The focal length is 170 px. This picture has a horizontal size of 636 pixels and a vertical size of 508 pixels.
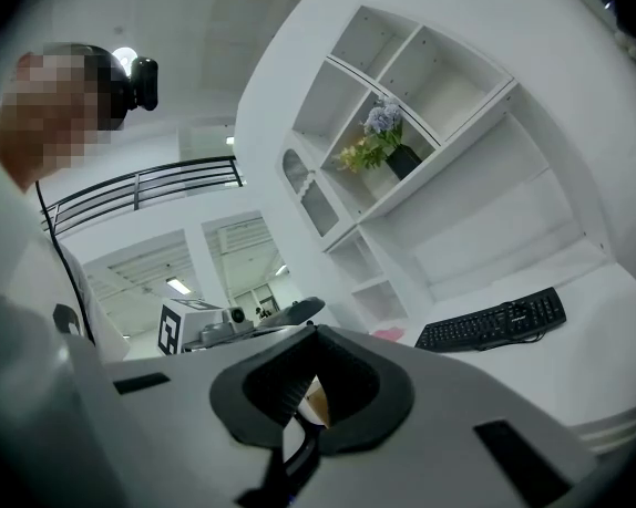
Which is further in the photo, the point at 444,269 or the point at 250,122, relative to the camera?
the point at 250,122

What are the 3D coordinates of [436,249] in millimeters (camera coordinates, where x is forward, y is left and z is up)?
(659, -528, 17)

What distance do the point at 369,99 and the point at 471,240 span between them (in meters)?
0.65

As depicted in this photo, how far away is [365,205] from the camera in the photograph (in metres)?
0.73

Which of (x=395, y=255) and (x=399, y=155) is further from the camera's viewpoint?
(x=395, y=255)

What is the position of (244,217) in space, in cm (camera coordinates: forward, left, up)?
(212.0, 99.1, 48.7)

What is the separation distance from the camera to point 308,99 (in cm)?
61.8

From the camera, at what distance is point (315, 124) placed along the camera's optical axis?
77.2 cm

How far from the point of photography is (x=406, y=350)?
0.235 feet

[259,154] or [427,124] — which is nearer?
[427,124]

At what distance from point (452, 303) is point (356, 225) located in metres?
0.55

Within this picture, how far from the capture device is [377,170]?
0.72 meters

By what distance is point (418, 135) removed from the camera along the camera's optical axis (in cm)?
44.6

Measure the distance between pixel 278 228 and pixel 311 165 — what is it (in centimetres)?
122.8

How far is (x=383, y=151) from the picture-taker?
0.52 m

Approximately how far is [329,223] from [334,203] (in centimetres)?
11.0

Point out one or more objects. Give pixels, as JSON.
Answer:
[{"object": "keyboard", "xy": [493, 320]}]

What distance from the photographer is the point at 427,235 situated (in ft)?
2.21
